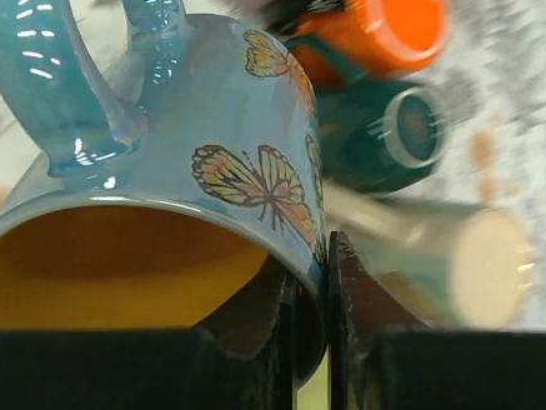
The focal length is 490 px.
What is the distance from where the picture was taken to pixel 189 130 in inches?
4.41

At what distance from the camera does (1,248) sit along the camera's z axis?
11.5 centimetres

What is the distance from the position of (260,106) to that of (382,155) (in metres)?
0.16

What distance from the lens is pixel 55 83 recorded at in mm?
94

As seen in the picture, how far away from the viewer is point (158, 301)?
0.16m

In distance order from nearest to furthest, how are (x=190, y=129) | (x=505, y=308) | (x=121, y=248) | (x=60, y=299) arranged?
(x=190, y=129) < (x=60, y=299) < (x=121, y=248) < (x=505, y=308)

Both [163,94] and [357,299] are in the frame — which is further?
[163,94]

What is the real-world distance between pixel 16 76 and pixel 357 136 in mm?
210

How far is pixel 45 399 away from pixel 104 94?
7.7 centimetres

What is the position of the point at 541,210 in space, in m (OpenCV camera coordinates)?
(0.298, 0.007, 0.518)

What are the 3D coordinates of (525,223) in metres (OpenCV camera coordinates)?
(0.271, 0.020, 0.503)

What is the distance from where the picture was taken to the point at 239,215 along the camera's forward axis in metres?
0.10

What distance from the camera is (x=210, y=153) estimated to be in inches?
4.28

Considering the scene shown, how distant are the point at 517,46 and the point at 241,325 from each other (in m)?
0.53

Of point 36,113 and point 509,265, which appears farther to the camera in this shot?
point 509,265

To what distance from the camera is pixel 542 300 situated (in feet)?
1.71

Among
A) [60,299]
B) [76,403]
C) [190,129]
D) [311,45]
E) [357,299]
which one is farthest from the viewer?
[311,45]

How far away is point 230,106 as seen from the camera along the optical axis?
0.12 meters

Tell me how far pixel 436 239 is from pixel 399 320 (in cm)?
20.5

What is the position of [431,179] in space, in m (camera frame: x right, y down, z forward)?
(0.146, -0.024, 0.438)

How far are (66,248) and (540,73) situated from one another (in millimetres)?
536

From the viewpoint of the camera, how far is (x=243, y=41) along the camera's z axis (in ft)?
0.53
